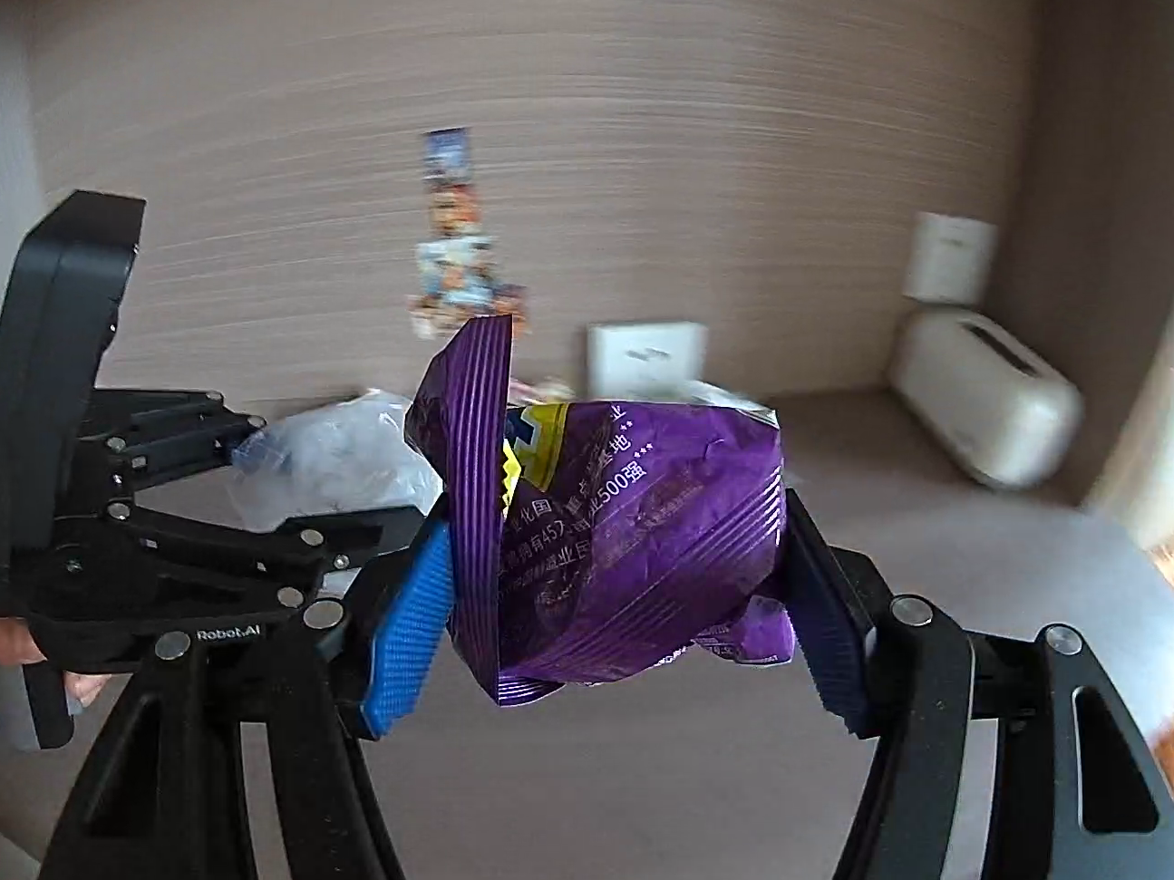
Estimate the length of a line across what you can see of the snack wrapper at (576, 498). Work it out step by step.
True size ≈ 6.4 cm
Edges: (449, 518), (781, 466)
Size in pixels = sqrt((781 - 449)^2 + (518 - 466)^2) = 336 px
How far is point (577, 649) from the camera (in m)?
0.096
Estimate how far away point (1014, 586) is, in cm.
30.6
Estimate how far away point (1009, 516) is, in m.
0.366
